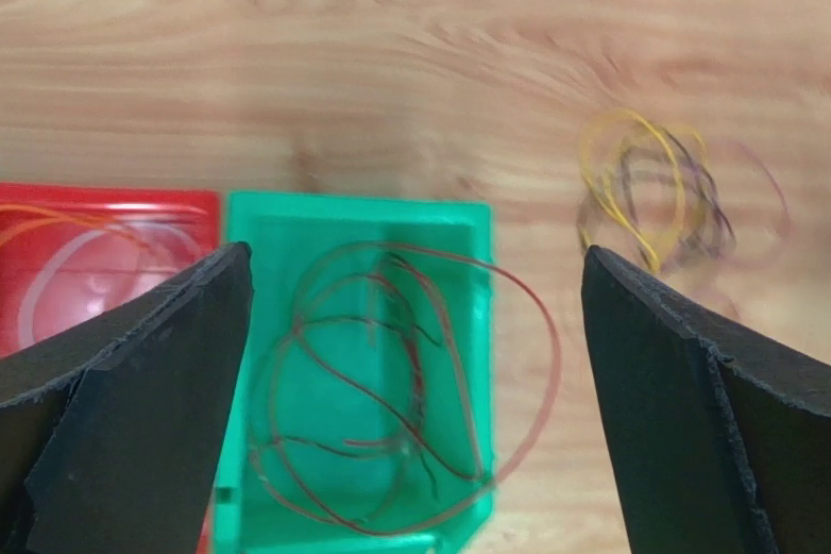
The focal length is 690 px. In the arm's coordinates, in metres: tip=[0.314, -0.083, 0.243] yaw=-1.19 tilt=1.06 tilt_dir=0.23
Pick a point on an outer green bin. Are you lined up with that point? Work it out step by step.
Outer green bin: pixel (431, 229)
Going straight down, the gripper lands at: (307, 285)
Gap right in the image ≈ 0.050 m
Gap up in the image ≈ 0.025 m
Image right, in the arm's axes = (cos(yaw), sin(yaw)) = (cos(-1.19), sin(-1.19)) = (0.372, -0.928)
Image up, in the arm's axes = (-sin(yaw), cos(yaw)) = (0.928, 0.372)
Move = gap right · image right + gap up · image up = 0.050 · (0.372, -0.928) + 0.025 · (0.928, 0.372) = (0.042, -0.037) m
Target = tip + move = (0.314, -0.083) + (0.042, -0.037) = (0.356, -0.120) m
Distance to move = √(0.042² + (-0.037)²) = 0.056 m
Lined up (within 0.02 m)? 0.056 ≥ 0.02, so no
